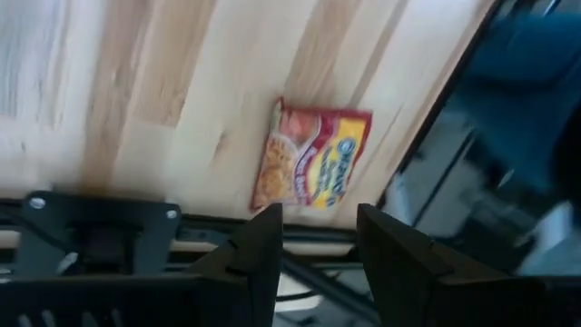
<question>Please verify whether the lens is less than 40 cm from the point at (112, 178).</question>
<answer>Yep.</answer>
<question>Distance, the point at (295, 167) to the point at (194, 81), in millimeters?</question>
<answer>134 mm.</answer>
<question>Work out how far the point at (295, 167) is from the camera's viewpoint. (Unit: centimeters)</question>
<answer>32.3 cm.</answer>
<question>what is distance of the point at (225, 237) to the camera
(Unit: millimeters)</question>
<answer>342 mm.</answer>
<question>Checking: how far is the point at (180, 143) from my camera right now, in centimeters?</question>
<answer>29.1 cm.</answer>
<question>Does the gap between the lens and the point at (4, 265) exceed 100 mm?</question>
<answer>Yep.</answer>
